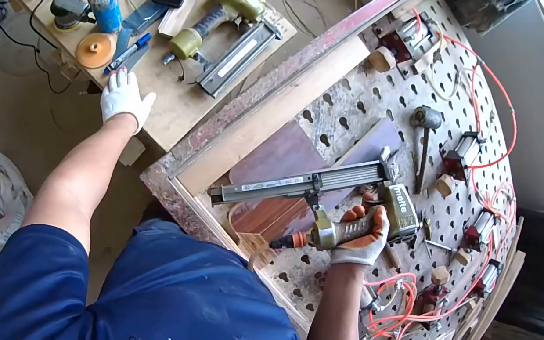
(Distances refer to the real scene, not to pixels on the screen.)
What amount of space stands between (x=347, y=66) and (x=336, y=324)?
2.157 ft

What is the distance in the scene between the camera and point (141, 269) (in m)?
0.324

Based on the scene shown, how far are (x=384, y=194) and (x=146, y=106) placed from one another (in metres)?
0.502

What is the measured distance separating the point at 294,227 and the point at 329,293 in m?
0.348

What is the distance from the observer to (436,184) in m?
0.921

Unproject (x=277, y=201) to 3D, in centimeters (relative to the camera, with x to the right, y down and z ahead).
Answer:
(1.6, 8.5, 74.3)

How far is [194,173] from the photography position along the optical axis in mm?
635

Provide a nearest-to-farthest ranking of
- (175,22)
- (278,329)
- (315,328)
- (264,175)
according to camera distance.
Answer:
(278,329), (315,328), (175,22), (264,175)

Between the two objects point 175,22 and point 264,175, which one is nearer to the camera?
point 175,22

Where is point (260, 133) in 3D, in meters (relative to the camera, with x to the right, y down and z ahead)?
(-0.027, -0.091, 0.676)

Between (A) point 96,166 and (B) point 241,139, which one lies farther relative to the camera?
(B) point 241,139

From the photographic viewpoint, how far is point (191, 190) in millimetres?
642

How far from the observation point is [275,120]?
679 millimetres

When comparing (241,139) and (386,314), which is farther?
(386,314)

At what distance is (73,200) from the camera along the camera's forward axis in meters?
0.258

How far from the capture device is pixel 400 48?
771 millimetres

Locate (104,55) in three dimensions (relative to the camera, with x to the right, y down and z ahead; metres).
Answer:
(-0.376, -0.274, 0.500)

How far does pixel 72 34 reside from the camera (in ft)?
1.536

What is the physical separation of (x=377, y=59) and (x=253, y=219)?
2.113ft

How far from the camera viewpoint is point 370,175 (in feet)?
1.654

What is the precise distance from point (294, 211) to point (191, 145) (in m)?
0.341

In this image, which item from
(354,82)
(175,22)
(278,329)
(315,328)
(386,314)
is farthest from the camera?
(386,314)

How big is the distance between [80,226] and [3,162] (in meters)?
1.245
